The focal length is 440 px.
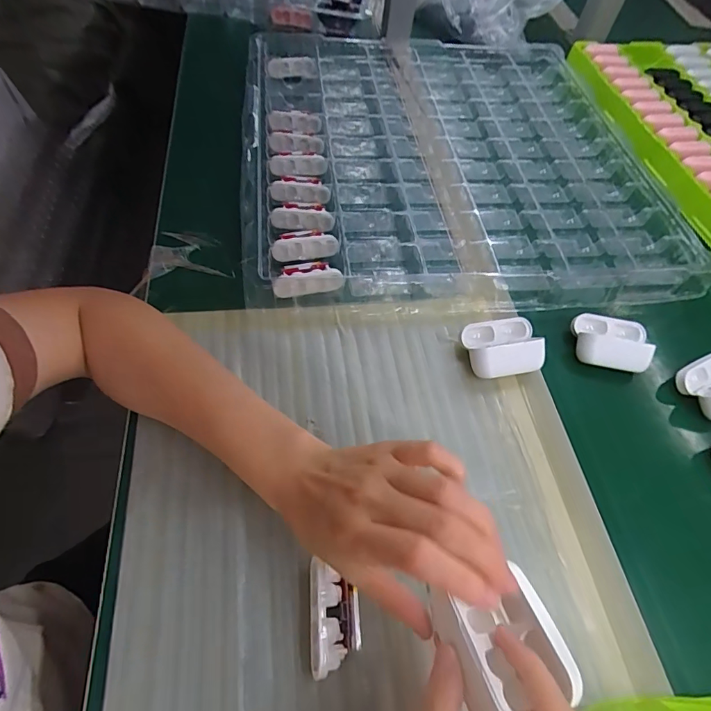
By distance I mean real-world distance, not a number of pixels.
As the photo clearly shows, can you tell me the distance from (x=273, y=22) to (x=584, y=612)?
2.740 feet

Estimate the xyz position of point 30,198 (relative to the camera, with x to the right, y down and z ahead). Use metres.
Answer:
(-0.771, -0.372, 1.049)

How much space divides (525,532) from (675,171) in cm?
50.3

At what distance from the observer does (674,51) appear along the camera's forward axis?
720 mm

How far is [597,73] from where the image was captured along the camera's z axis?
66.7cm

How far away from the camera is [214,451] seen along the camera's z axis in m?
0.293

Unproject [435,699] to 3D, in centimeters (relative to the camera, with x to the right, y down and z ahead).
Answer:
(3.6, 15.6, 20.0)

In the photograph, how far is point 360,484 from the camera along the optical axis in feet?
0.744

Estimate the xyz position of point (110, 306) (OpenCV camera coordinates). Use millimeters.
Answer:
(-177, -35, 320)

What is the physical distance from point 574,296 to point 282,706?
40.7cm

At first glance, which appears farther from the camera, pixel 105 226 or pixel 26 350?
pixel 105 226

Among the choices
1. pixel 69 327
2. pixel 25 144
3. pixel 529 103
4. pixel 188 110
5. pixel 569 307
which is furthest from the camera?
pixel 25 144

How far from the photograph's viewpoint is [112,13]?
1.093m

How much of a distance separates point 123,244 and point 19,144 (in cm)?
29.8

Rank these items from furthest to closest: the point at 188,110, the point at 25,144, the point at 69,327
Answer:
the point at 25,144
the point at 188,110
the point at 69,327

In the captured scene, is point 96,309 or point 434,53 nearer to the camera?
point 96,309

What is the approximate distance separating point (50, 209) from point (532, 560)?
49.17 inches

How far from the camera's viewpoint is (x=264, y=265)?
0.390 m

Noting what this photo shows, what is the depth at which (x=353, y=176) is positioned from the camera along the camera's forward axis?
0.518 metres

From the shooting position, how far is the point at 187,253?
0.426m

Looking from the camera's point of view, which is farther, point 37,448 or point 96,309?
point 37,448

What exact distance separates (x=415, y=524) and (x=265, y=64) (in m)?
0.632

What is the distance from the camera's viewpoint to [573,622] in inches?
11.25
